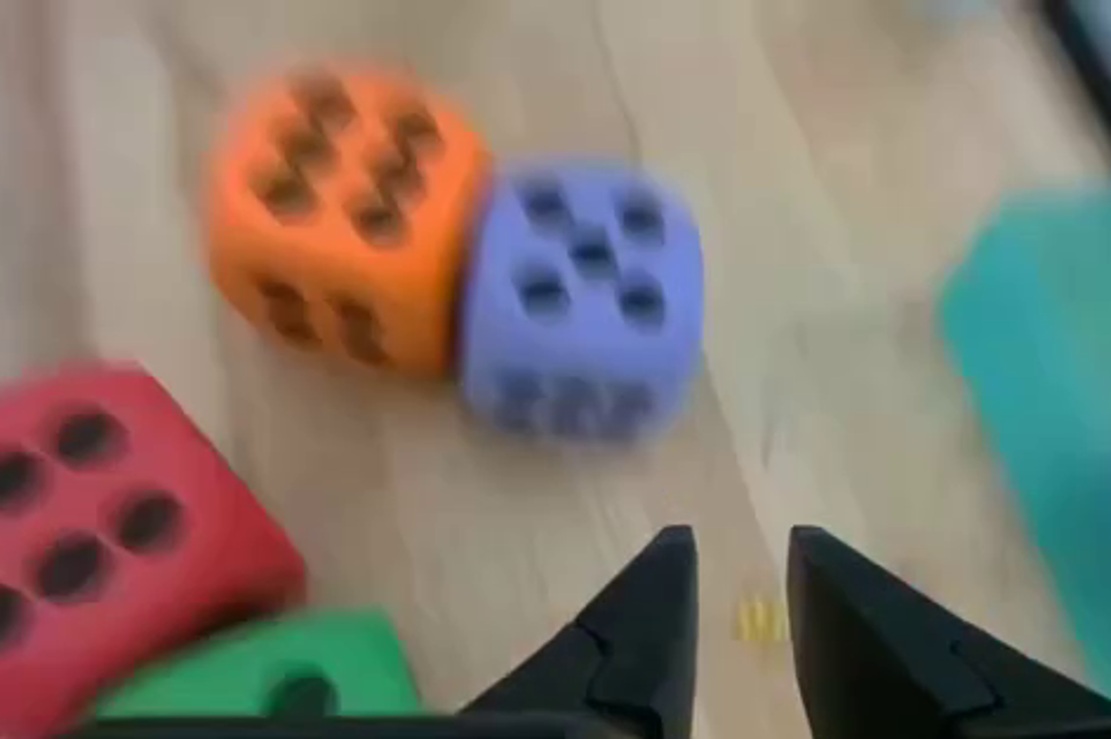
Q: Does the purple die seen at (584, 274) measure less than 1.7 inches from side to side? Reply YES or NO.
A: NO
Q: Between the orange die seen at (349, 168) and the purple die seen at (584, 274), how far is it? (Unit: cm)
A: 8.1 centimetres
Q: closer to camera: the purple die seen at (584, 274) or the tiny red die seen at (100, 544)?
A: the tiny red die
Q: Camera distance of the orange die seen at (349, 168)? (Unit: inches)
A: 9.5 inches
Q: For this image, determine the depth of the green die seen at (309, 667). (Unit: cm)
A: 19.1 centimetres
